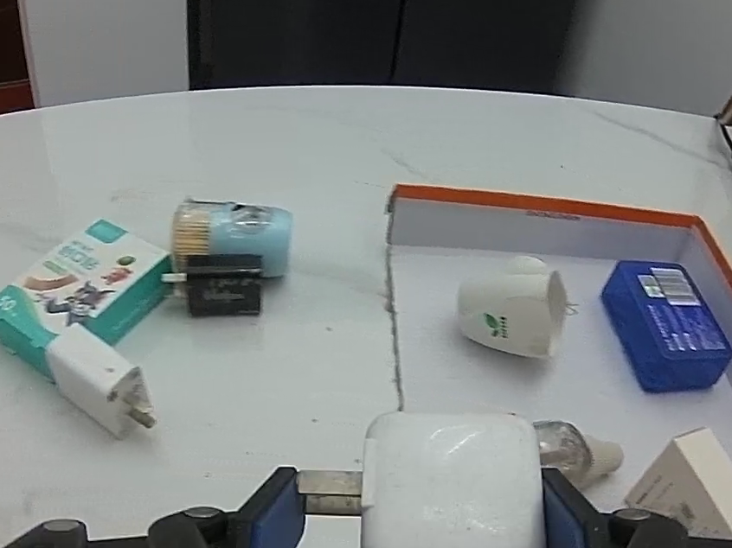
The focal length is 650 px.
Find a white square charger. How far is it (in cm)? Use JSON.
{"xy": [452, 507], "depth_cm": 12.9}
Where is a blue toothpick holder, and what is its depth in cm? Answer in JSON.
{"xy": [241, 229], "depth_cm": 36.7}
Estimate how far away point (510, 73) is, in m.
1.451
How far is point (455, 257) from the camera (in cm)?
43.8
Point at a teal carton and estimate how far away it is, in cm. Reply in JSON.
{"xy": [75, 289], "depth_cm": 33.1}
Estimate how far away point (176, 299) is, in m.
0.380
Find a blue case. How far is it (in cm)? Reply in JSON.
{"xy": [665, 325], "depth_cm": 37.7}
